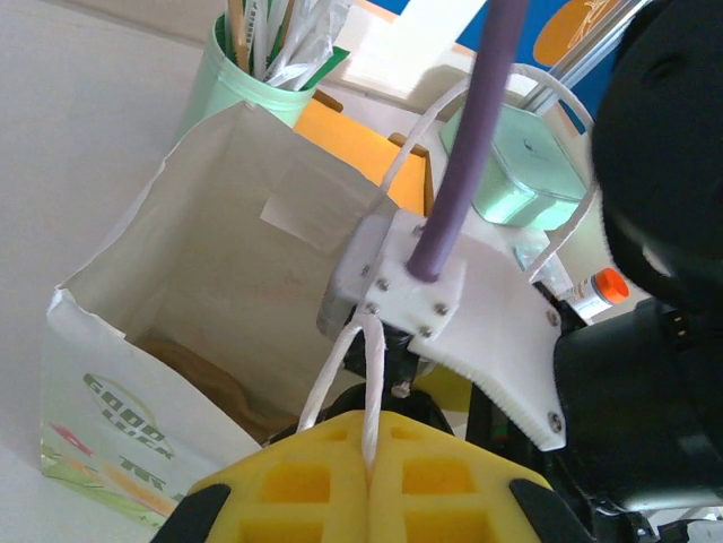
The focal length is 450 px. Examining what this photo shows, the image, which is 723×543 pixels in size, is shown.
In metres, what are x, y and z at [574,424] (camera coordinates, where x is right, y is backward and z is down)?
(0.061, -0.126, 0.044)

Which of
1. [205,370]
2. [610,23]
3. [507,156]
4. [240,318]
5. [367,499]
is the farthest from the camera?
[610,23]

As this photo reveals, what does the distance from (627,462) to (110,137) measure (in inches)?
19.90

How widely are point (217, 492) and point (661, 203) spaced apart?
0.242ft

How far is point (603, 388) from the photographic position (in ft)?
0.40

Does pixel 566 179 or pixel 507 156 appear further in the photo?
pixel 566 179

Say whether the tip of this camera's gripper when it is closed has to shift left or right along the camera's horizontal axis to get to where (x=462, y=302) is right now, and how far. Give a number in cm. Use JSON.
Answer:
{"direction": "right", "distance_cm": 2.7}

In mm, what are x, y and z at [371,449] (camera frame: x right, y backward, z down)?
(1, -73, 30)

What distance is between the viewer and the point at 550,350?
0.14m

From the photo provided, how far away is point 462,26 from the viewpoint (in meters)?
0.74

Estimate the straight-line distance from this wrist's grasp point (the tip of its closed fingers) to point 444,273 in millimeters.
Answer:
40

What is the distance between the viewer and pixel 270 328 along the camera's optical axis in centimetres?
29.5

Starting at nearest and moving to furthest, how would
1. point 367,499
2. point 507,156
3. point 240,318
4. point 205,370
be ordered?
point 367,499
point 240,318
point 205,370
point 507,156

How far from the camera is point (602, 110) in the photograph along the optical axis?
0.247 ft

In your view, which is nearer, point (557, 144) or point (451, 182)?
point (451, 182)

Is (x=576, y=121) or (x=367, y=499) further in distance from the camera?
(x=576, y=121)

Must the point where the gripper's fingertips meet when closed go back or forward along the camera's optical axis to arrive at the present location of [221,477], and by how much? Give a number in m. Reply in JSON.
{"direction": "back", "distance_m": 0.027}

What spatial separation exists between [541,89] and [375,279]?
0.97 meters

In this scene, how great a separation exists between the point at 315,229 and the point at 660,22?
182 mm

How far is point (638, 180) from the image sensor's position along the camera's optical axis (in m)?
0.07

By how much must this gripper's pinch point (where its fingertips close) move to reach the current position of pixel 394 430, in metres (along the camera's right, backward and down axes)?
(0.004, 0.011, -0.005)

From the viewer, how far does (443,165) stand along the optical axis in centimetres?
78.1

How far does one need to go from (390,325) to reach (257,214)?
15.8 centimetres

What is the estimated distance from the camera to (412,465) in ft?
0.23

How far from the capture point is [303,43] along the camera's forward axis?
0.37 m

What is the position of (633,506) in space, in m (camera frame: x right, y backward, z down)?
(0.075, -0.122, 0.065)

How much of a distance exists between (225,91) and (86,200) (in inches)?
6.43
